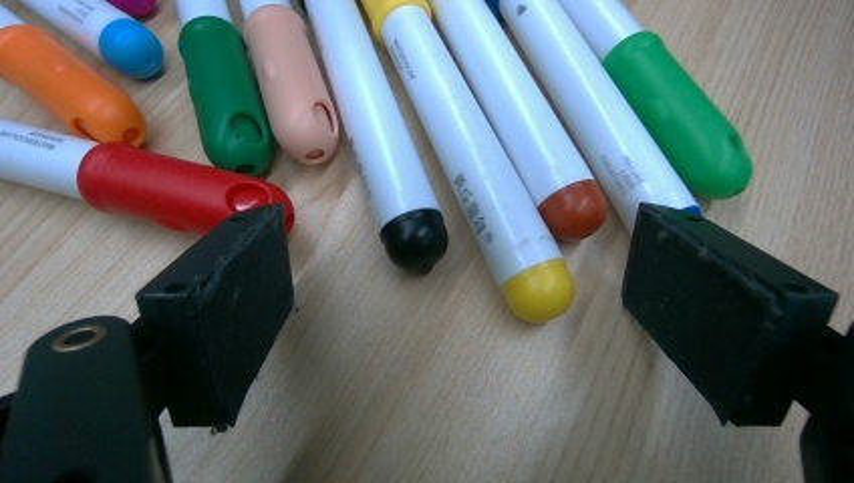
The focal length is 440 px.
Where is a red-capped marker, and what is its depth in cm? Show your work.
Location: (182, 188)
Edge pixels: (136, 213), (152, 151)
Size in the image = sqrt((152 - 136)**2 + (213 - 151)**2) = 64 px
Actual size ~ 1.5 cm
Distance = focal length * actual size / size in the image = 440 * 1.5 / 64 = 10.3 cm
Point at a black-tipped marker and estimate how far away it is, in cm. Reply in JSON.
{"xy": [413, 240], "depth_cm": 9.3}
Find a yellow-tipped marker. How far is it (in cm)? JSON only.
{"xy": [538, 290], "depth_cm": 9.0}
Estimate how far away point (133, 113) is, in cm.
11.2
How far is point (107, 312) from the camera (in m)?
0.098
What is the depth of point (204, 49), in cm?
11.1
